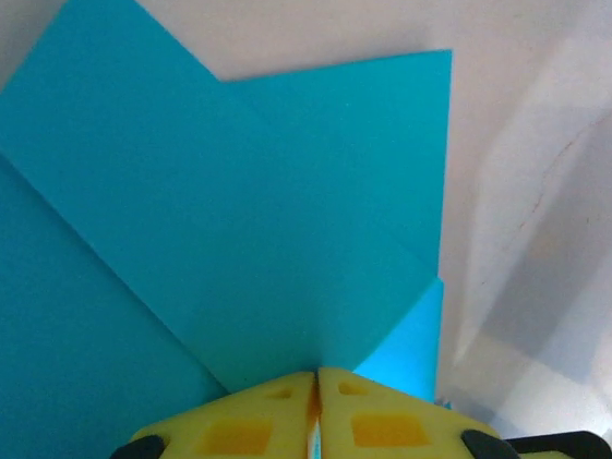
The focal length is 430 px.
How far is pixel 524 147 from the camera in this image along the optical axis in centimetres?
11.8

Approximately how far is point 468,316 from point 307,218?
74mm

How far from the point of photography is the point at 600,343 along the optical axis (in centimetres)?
21.7

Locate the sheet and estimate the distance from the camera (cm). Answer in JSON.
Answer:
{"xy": [228, 208], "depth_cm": 6.9}

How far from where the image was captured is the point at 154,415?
0.072m

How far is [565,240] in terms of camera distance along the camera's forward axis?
153 millimetres

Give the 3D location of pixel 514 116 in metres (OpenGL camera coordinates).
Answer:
(0.054, 0.029, -0.111)

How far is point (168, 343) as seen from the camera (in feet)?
0.231

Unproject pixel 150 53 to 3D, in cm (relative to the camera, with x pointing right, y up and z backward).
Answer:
(-2.1, 2.3, -5.7)

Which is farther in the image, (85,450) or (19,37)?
(85,450)

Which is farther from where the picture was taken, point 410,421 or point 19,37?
point 410,421

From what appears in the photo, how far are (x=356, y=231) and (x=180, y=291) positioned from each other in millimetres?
36

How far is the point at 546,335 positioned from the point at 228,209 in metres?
0.153

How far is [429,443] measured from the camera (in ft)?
0.200

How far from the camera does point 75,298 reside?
61 mm

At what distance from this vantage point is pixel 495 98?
0.340 ft

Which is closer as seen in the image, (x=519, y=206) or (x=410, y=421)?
(x=410, y=421)

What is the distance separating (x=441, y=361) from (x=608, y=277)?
0.397ft
